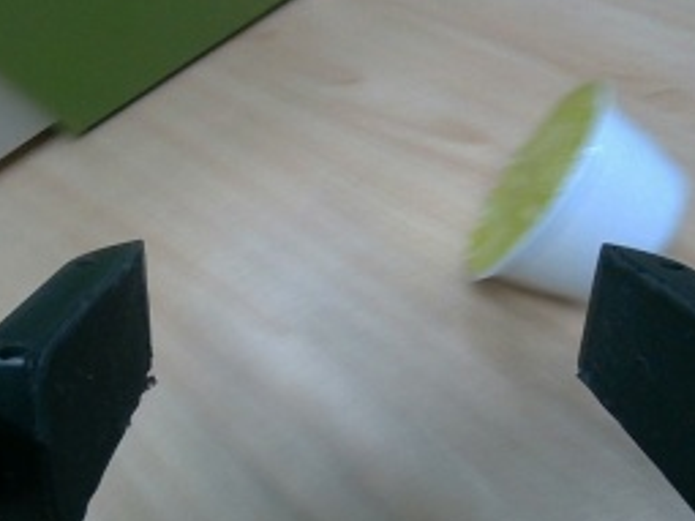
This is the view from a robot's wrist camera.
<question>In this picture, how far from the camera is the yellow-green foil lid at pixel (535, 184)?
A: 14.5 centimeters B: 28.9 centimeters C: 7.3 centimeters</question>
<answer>A</answer>
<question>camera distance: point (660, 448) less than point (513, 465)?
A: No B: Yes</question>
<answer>B</answer>
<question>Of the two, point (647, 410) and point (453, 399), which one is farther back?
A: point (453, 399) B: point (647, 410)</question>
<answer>A</answer>
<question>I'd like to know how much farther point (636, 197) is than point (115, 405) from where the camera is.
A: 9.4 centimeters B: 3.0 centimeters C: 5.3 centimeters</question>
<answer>C</answer>
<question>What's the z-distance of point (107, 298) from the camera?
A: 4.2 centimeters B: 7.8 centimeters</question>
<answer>B</answer>
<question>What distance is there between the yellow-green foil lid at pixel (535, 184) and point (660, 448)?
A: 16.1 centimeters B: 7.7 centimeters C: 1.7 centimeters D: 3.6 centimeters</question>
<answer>B</answer>
